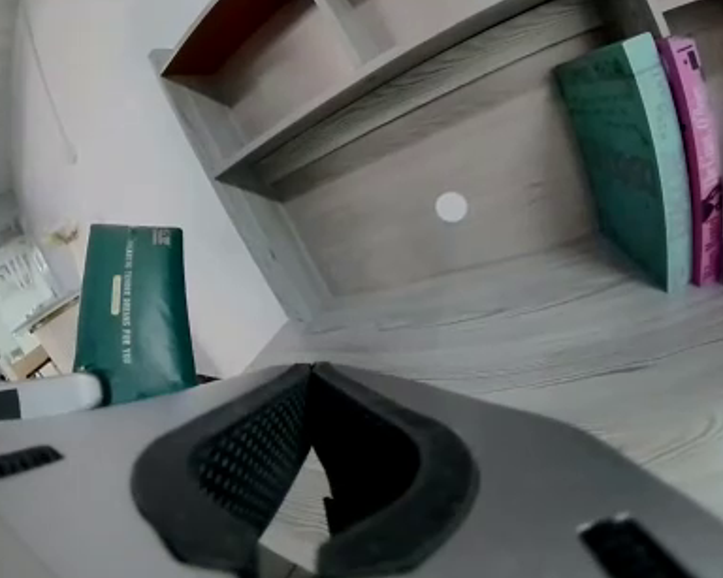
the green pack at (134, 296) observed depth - 16.5 centimeters
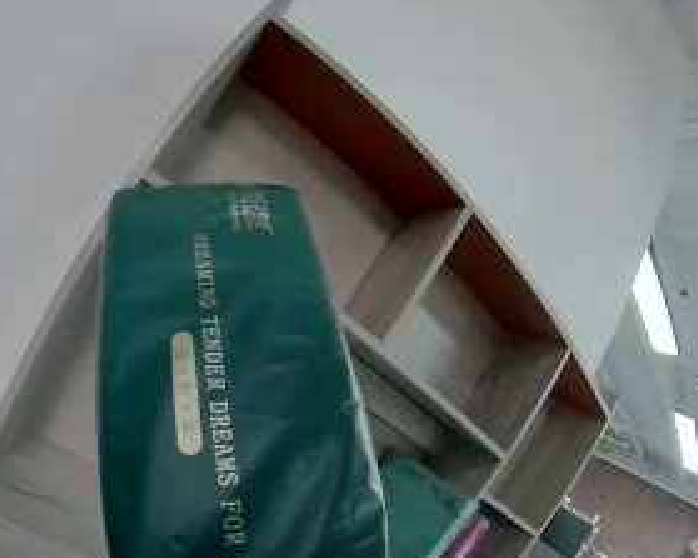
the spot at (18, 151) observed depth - 35.7 centimeters
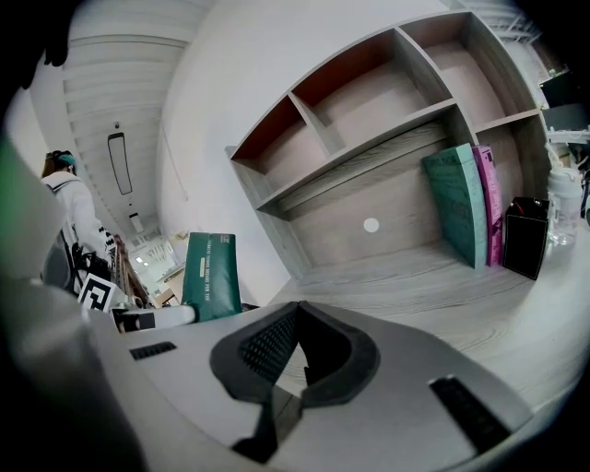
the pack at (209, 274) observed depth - 17.7 centimeters
